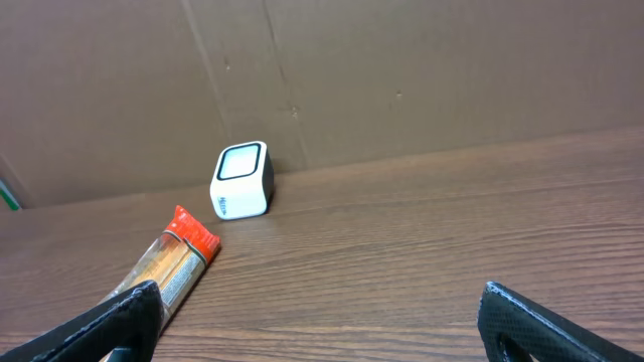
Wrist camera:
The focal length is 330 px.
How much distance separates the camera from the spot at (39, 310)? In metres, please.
0.435 metres

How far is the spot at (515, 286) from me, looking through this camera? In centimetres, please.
30.2 centimetres

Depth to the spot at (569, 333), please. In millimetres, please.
63 millimetres

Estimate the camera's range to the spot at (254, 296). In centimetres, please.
36.7 centimetres

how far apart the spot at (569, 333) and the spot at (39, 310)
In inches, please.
22.9 inches

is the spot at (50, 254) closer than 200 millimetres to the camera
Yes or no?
no

